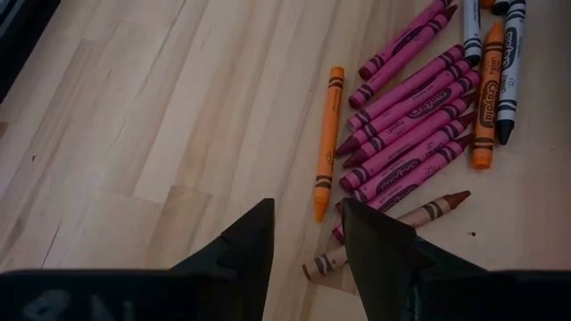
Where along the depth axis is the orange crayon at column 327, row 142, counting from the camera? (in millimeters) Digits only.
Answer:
161
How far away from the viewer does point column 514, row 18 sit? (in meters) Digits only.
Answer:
0.167
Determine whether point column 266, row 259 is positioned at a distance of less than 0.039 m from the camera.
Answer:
no
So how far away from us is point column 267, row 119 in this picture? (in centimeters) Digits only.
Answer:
17.5
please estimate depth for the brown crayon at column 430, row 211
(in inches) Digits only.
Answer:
5.6
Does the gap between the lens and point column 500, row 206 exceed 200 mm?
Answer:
no
